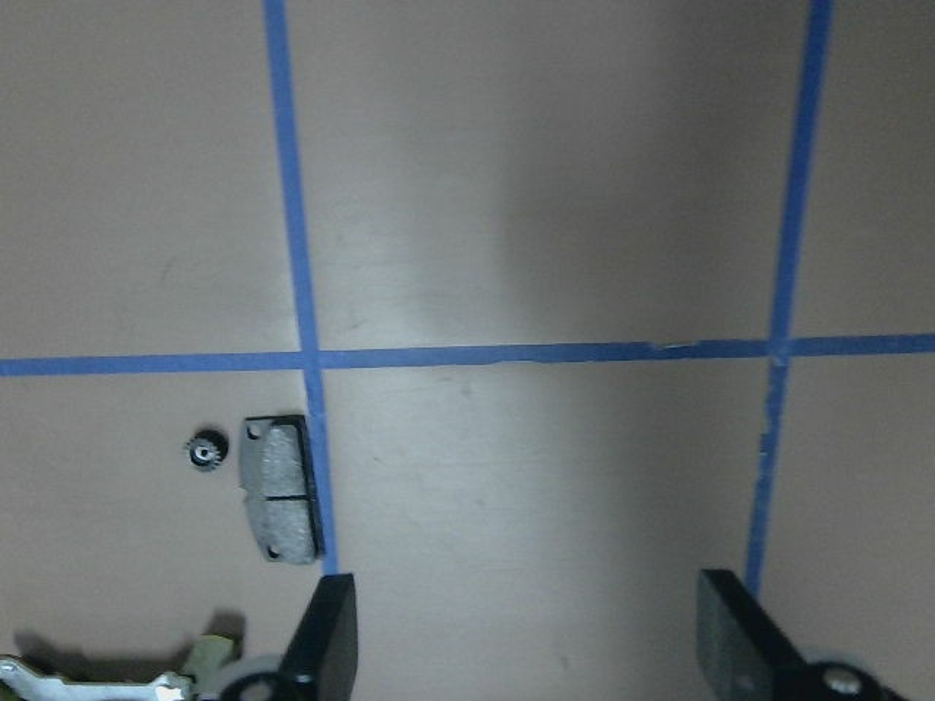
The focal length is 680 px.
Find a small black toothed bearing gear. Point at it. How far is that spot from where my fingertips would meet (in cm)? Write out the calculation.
Where the fingertips would meet: at (523, 596), depth ≈ 16.0 cm
Small black toothed bearing gear: at (206, 449), depth ≈ 36.7 cm
Forward = object depth - fingertip depth = 36.7 - 16.0 = 20.7 cm
Right of the fingertips ≈ -15.6 cm
Down from the fingertips ≈ -0.5 cm
Distance = √(forward² + right² + down²) = √(20.7² + (-15.6)² + (-0.5)²) = 25.9 cm
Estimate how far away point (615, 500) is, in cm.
37.4
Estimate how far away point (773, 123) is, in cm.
31.0
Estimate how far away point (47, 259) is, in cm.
34.9
